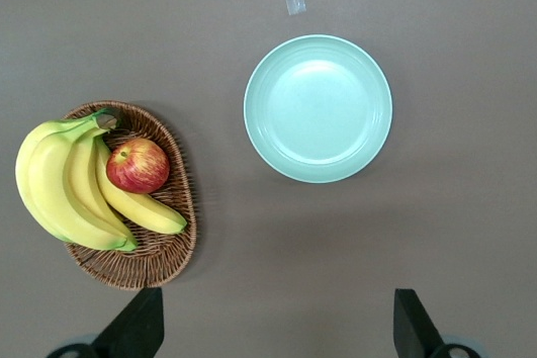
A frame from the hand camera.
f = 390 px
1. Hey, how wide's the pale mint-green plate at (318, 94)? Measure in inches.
7.7 in
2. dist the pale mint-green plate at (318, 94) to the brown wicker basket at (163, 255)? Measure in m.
0.331 m
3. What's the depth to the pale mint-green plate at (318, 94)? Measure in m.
0.538 m
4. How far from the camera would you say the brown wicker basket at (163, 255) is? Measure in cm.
58.4 cm
